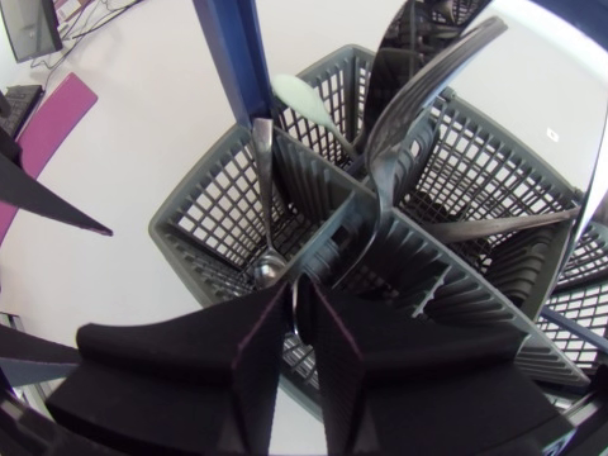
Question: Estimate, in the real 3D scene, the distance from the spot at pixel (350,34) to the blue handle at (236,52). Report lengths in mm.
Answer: 310 millimetres

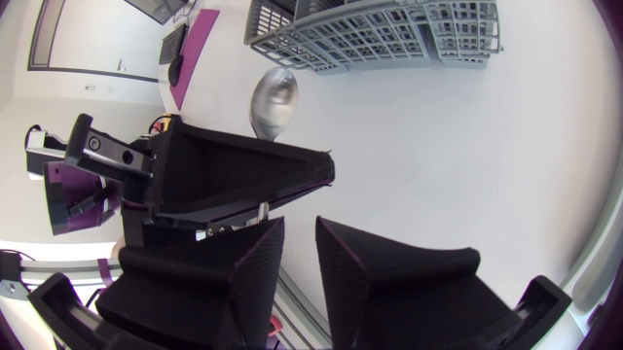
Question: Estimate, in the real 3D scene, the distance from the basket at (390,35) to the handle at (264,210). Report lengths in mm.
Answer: 159 millimetres

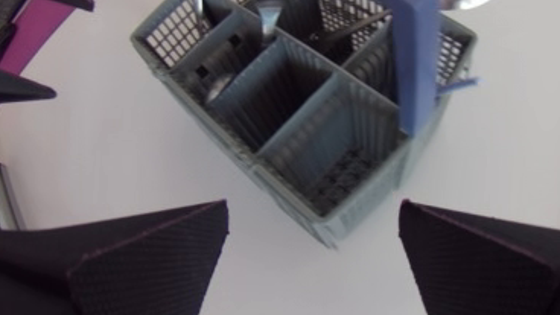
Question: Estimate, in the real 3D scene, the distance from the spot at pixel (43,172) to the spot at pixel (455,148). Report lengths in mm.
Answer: 494 millimetres

